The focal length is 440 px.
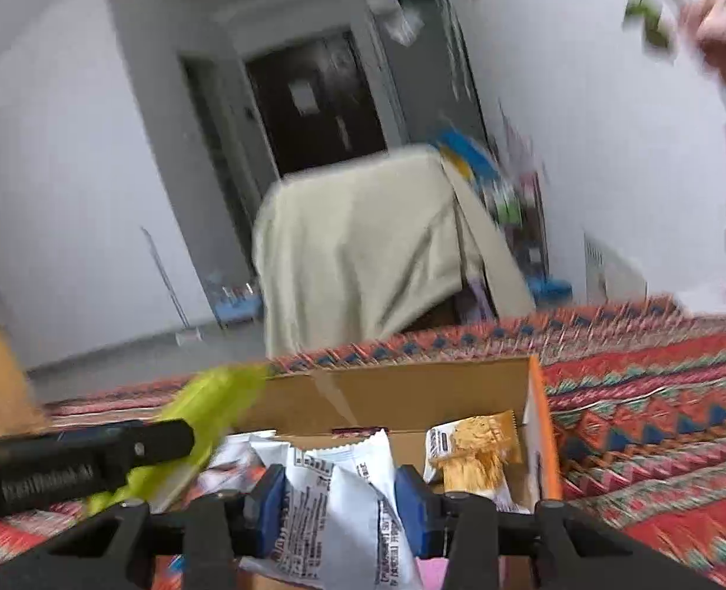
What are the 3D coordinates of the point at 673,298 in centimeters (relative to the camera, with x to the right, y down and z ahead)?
(40.3, -1.5, 46.6)

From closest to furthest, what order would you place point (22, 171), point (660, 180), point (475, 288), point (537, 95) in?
1. point (660, 180)
2. point (475, 288)
3. point (537, 95)
4. point (22, 171)

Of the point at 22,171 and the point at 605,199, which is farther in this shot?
the point at 22,171

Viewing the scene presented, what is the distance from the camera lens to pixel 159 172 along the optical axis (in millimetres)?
2435

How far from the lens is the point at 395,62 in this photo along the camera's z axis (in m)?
2.501

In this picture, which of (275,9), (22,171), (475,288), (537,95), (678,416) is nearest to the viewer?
(678,416)

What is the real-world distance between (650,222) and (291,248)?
848 mm

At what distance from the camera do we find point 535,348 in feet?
1.462

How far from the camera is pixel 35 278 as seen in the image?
2715 millimetres

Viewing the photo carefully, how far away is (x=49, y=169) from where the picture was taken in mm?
2388

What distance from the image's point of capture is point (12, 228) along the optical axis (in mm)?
2555

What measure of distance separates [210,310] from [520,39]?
7.797ft

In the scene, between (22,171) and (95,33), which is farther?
(22,171)

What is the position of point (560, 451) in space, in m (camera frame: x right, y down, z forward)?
(0.158, 0.116, 0.303)

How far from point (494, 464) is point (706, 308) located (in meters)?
0.386

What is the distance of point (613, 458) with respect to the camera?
0.278 metres

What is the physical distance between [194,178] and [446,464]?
9.907 feet

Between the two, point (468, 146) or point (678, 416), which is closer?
point (678, 416)

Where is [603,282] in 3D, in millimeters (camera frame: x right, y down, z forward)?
(702, -63, 1146)

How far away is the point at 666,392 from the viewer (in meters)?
0.321

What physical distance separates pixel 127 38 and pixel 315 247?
2384mm

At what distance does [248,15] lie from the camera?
12.238 feet

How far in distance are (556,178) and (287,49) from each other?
3.628 meters
